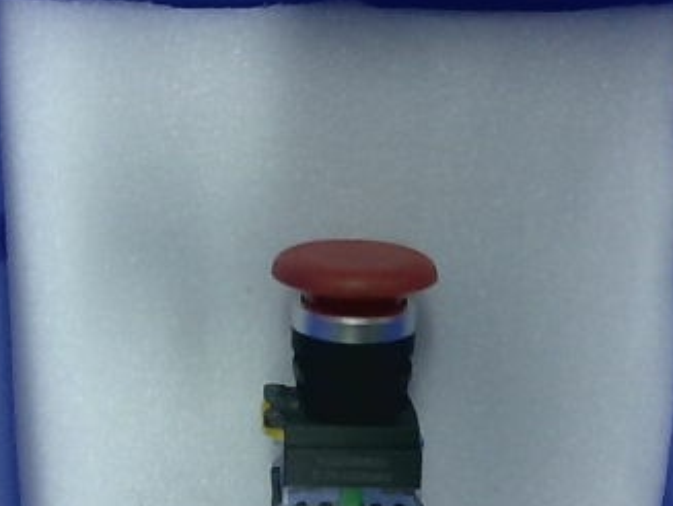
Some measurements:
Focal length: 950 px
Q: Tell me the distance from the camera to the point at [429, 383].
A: From the look of it, the point at [429, 383] is 24.9 cm from the camera.
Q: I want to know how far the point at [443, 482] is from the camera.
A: The estimated depth of the point at [443, 482] from the camera is 25.3 cm.
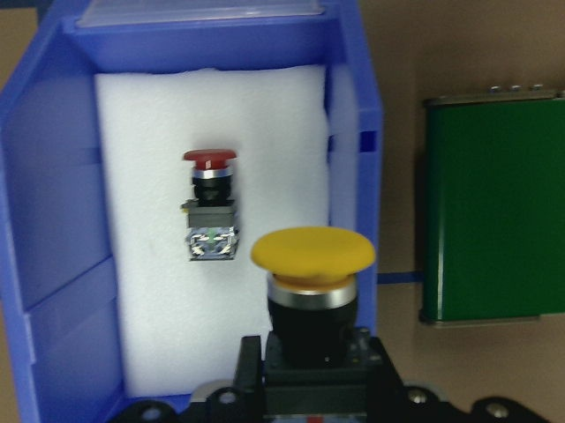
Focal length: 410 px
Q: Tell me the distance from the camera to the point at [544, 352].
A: From the look of it, the point at [544, 352] is 37.4 cm from the camera.
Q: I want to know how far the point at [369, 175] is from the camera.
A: The estimated depth of the point at [369, 175] from the camera is 21.2 cm.
